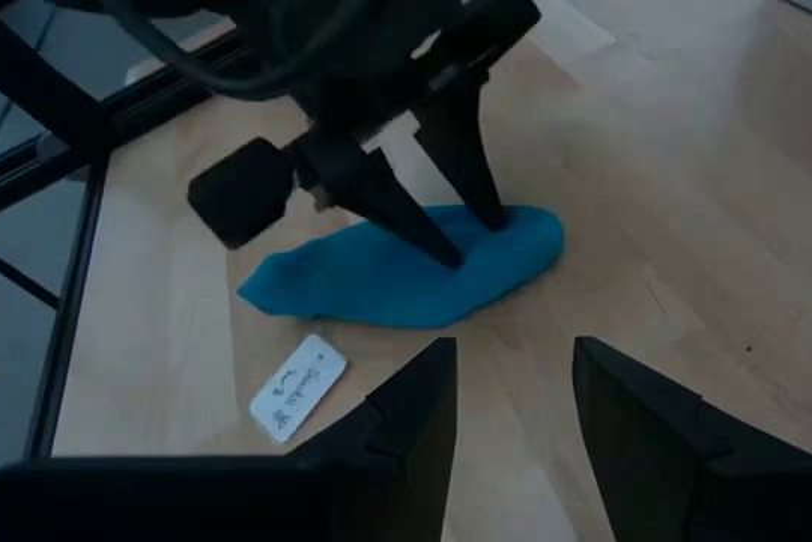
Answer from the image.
How far from the tips of my gripper is the teal garment at (405,279)? -> 16.1 cm
